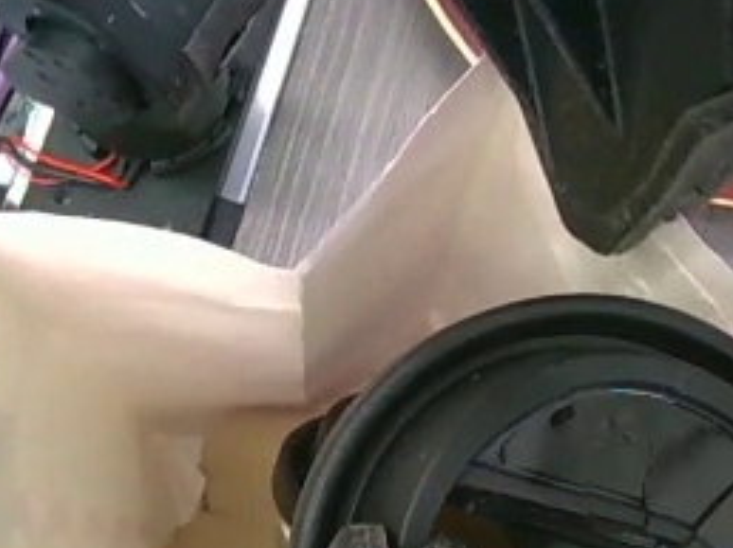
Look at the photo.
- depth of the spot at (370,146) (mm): 458
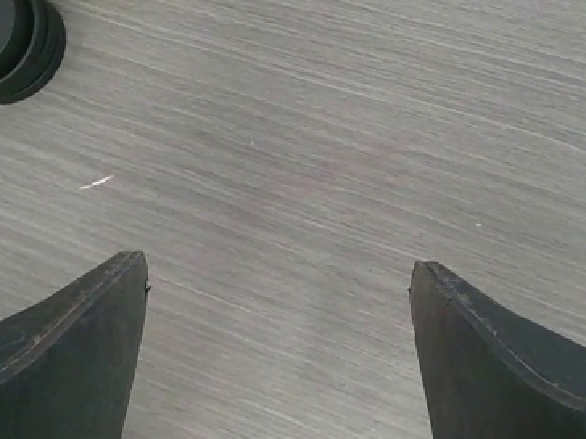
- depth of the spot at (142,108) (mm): 439
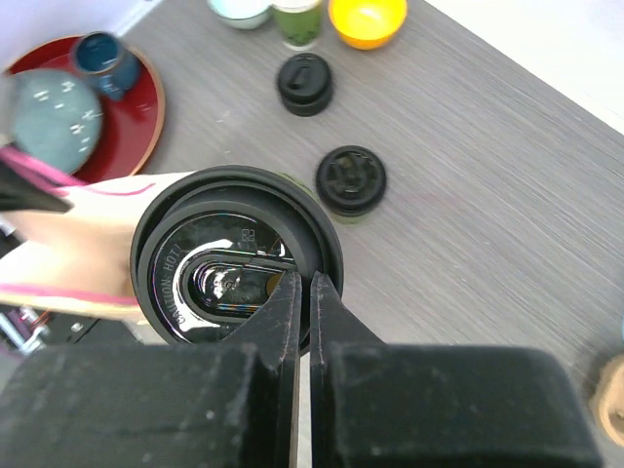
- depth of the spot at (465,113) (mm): 587
